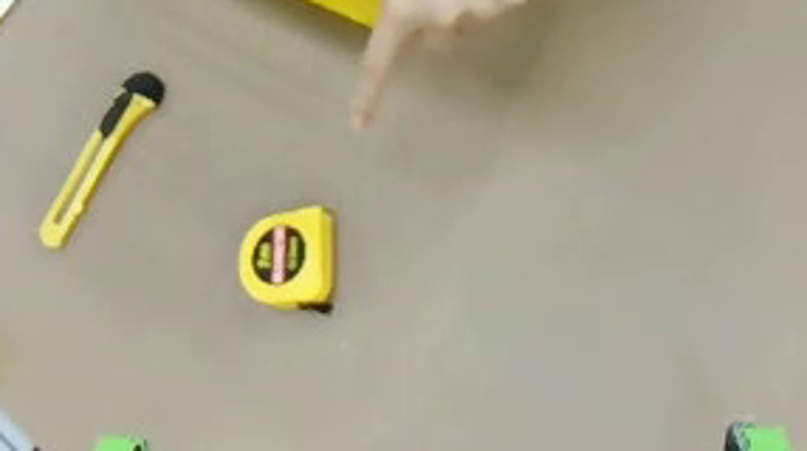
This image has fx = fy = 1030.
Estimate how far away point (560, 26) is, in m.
0.663
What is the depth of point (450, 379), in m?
0.589
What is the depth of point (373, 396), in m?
0.596
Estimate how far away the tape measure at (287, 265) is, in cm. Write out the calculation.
Physical span ≈ 6.0 cm
Opposite edges: (287, 212), (287, 308)
Apparent span = 308 - 212 = 96 px
Distance from the camera = focal length * physical span / apparent span = 1030 * 6.0 / 96 = 64.4 cm
